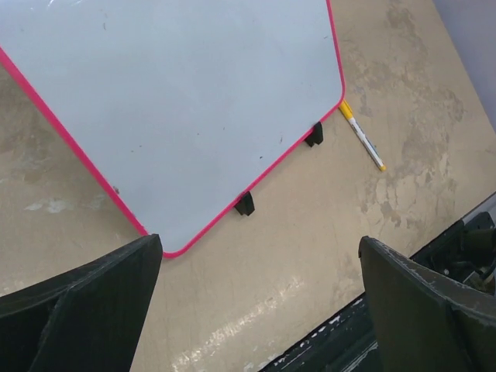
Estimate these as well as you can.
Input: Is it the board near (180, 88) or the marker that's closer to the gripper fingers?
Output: The board.
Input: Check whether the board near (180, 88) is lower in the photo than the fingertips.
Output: No.
